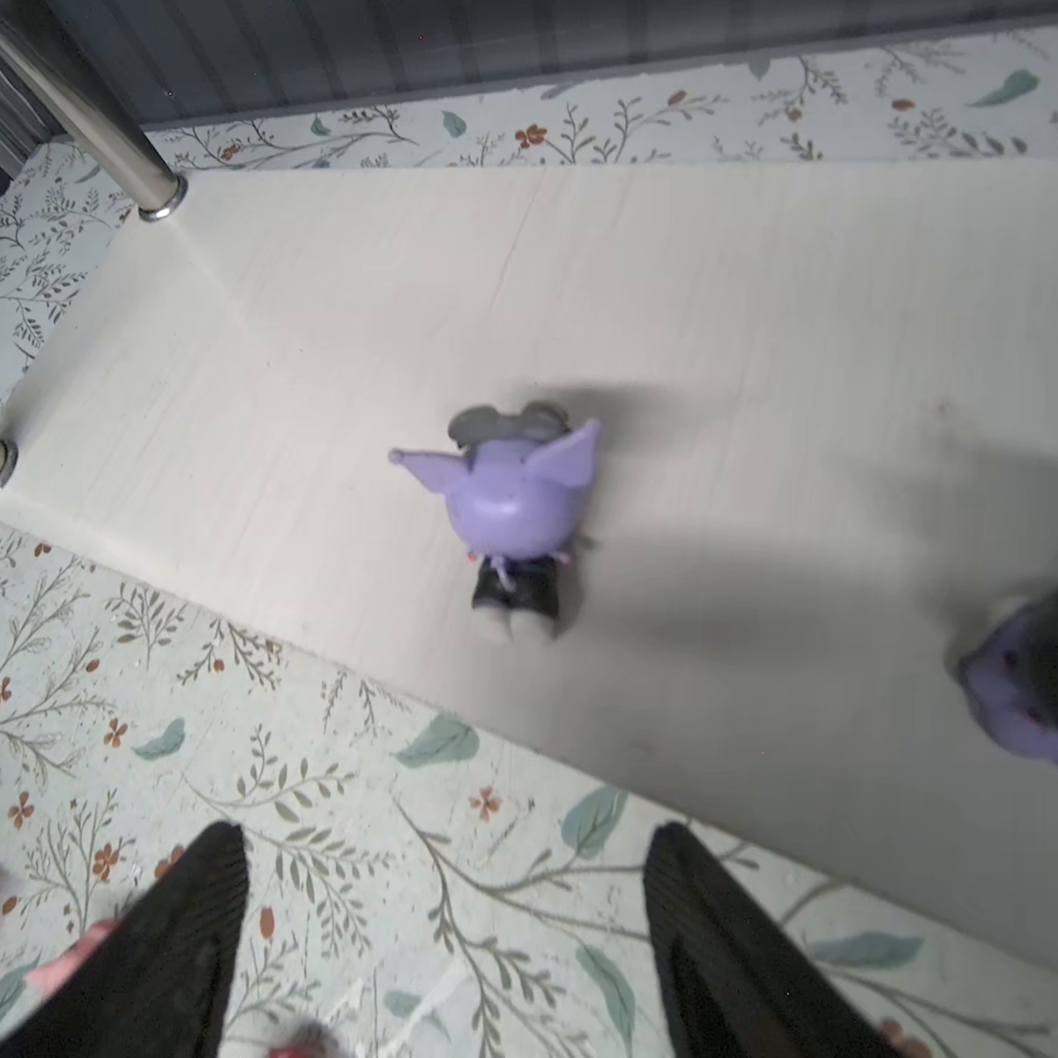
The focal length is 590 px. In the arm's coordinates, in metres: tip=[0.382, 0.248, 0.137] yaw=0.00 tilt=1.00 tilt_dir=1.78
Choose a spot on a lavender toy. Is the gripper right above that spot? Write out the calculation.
Lavender toy: pixel (510, 495)
Going straight down, the gripper lands at: (555, 857)
Error right in the picture: about 0.011 m (measured parallel to the ground, though from here the point appears left of the landing spot)
Error up in the picture: about 0.072 m
Picture right, in the arm's axes = (cos(yaw), sin(yaw)) = (cos(0.00), sin(0.00)) = (1.000, 0.000)
Picture up, in the arm's axes = (-sin(yaw), cos(yaw)) = (0.000, 1.000)
Move = error right * picture right + error up * picture up = 0.011 * (1.000, 0.000) + 0.072 * (0.000, 1.000) = (0.011, 0.072) m
New position = tip + move = (0.382, 0.248) + (0.011, 0.072) = (0.393, 0.320) m
Length of the move = sqrt(0.011^2 + 0.072^2) = 0.073 m
Lined up (within 0.02 m)? 0.073 >= 0.02, so no
